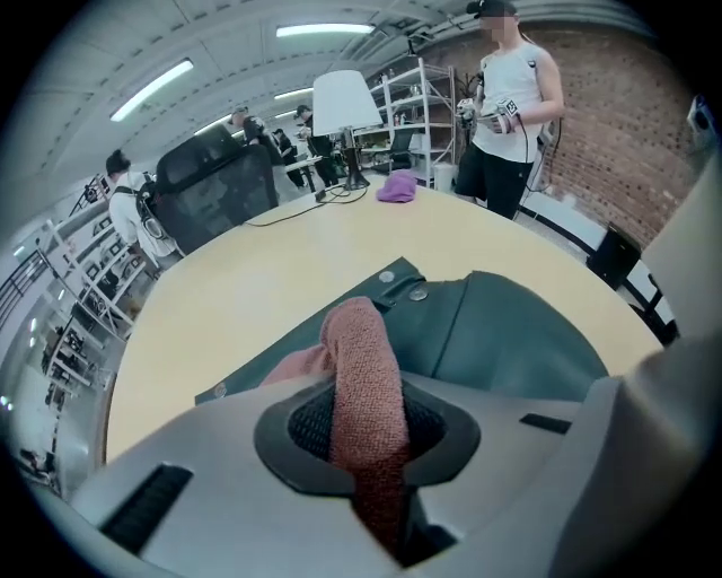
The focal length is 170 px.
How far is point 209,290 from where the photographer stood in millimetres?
292

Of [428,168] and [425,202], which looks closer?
[425,202]

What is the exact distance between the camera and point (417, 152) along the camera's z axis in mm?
2372

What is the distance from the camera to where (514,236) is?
0.25m

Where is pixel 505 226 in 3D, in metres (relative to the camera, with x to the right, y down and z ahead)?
(0.293, -0.121, 0.273)

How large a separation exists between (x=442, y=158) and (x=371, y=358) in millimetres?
3504

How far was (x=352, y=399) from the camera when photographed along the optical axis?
0.228 feet

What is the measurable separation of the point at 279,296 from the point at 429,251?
24.1cm

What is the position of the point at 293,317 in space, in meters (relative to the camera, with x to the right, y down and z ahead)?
(-0.086, 0.041, 0.208)

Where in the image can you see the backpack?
[513,333]

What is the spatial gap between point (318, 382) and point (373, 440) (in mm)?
39

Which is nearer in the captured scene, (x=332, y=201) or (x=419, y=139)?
(x=332, y=201)

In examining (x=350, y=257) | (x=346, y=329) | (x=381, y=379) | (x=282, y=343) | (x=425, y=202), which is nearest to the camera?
(x=381, y=379)

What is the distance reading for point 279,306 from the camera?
22.6 centimetres

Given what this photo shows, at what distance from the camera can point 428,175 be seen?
2549 mm

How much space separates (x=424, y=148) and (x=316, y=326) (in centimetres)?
334.3

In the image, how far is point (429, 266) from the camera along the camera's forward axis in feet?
0.76

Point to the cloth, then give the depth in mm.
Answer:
(364, 371), 77 mm

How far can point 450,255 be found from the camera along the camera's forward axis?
240 millimetres
